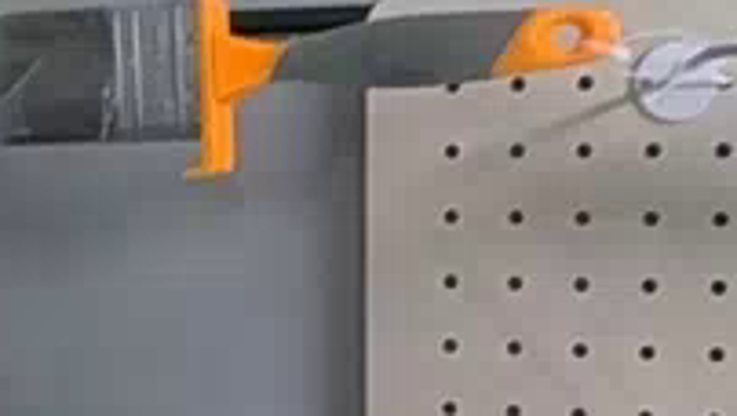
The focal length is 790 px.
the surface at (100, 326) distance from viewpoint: 43 centimeters.
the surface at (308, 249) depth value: 40 centimeters.
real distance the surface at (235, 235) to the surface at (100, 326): 9 centimeters.
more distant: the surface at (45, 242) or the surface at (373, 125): The surface at (45, 242).
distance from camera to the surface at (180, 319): 42 centimeters.
